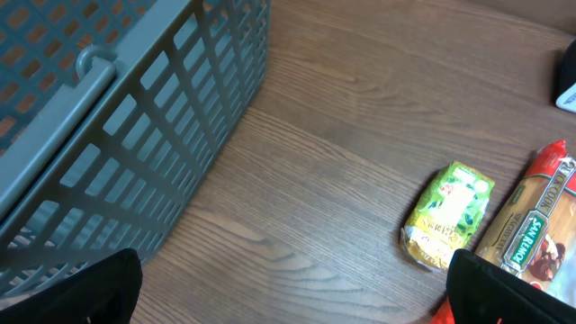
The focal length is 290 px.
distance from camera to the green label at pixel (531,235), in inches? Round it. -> 13 in.
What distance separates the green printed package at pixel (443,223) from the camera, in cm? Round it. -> 35 cm.
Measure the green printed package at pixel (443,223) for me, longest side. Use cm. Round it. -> 14 cm.
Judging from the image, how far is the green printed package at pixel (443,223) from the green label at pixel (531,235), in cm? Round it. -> 10 cm.
